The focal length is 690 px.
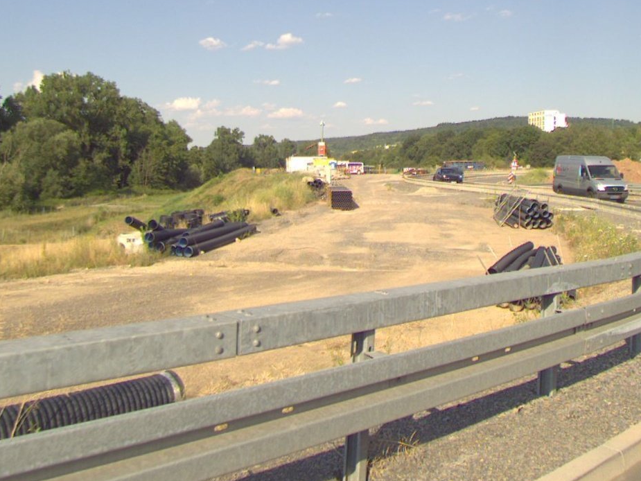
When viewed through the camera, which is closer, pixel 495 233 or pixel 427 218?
pixel 495 233

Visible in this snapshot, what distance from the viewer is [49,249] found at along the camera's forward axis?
2298 cm

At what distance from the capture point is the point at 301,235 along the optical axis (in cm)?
2677

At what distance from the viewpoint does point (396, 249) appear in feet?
76.2

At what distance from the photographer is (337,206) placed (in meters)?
38.1

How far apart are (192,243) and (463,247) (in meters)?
9.11

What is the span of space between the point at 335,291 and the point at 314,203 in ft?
86.8

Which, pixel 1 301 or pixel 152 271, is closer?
pixel 1 301

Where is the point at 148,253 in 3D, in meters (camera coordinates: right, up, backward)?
(-5.53, -0.38, -22.32)

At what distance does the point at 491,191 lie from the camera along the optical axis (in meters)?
48.2

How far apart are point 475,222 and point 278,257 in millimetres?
12576

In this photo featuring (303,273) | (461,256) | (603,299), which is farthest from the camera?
(461,256)

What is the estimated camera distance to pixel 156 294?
14342 millimetres

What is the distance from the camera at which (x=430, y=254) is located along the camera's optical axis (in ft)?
72.7

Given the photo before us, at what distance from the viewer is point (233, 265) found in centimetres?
2088

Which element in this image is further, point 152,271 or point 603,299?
point 152,271

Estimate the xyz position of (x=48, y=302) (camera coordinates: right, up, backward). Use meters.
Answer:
(-5.20, -1.13, -13.33)

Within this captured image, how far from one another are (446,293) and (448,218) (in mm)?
17644

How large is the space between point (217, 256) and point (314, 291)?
7769 mm

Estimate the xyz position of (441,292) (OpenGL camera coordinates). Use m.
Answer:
(2.62, -1.05, -14.98)

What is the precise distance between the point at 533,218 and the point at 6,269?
20.7m

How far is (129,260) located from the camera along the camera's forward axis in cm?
2259

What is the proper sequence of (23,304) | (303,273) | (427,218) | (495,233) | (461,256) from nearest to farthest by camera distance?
(23,304) < (303,273) < (461,256) < (495,233) < (427,218)
